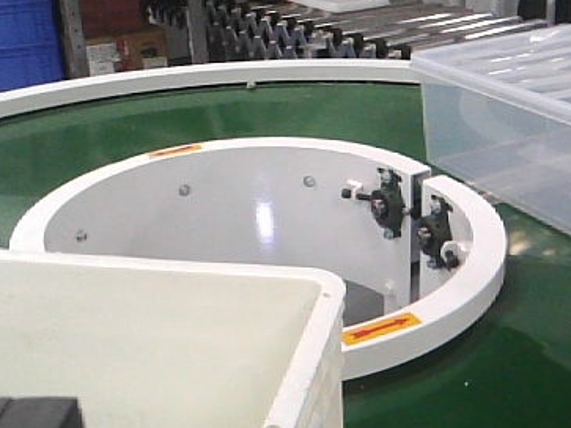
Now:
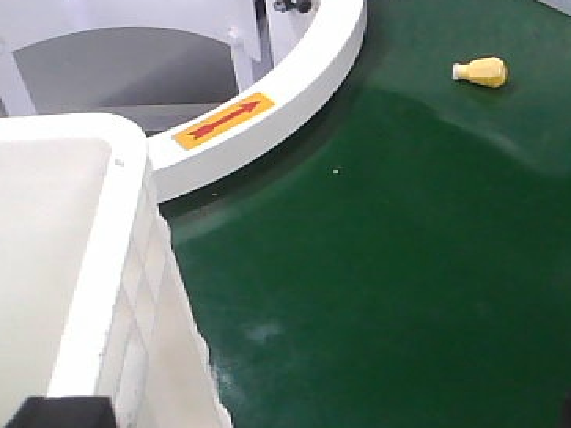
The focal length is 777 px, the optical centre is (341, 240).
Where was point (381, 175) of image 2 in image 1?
[505, 393]
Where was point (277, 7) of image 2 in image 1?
[430, 264]
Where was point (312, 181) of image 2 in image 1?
[445, 389]
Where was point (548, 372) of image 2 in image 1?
out of view
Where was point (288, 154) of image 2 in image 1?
[428, 367]
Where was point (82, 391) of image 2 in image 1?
[294, 406]
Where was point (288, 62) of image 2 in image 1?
[435, 295]
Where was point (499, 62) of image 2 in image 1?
out of view
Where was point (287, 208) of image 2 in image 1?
[422, 406]
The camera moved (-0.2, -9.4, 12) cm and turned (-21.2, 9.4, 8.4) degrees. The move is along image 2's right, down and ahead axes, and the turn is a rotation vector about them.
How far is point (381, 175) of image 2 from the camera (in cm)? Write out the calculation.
Same point in image 1: (505, 393)
Lens distortion: small
Without the rotation = (505, 393) rotated by (21.2, -9.4, -8.4) degrees = (373, 86)
Parallax in y = 86 − 175 = -89 px
Pixels from centre = 86 − 240 = -154 px
Depth = (focal length × move down − pixels from centre × move ahead) ÷ parallax = (777 × (-9.4) − (-154) × 12) ÷ (-89) = (-7303.8 − (-1848)) ÷ (-89) = -5455.8 ÷ (-89) = 61.3 cm
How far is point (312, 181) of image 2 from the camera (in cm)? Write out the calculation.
Same point in image 1: (445, 389)
Lens distortion: small
Without the rotation = (445, 389) rotated by (21.2, -9.4, -8.4) degrees = (315, 91)
Parallax in y = 91 − 181 = -90 px
Pixels from centre = 91 − 240 = -149 px
Depth = (focal length × move down − pixels from centre × move ahead) ÷ parallax = (777 × (-9.4) − (-149) × 12) ÷ (-90) = (-7303.8 − (-1788)) ÷ (-90) = -5515.8 ÷ (-90) = 61.3 cm
